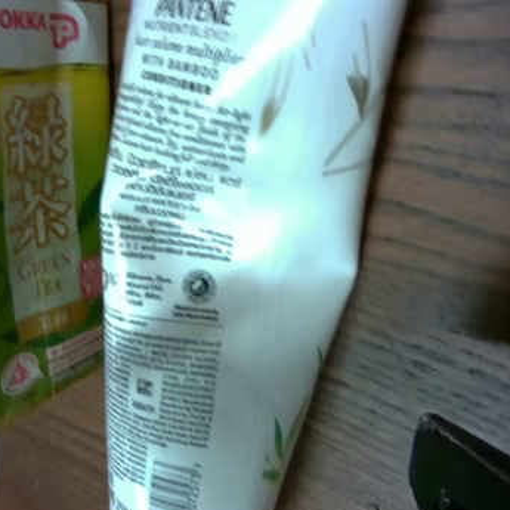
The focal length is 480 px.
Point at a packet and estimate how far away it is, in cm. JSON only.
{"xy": [252, 101], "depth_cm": 9.9}
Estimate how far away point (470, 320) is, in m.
0.11
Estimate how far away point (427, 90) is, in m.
0.10
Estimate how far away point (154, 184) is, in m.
0.12
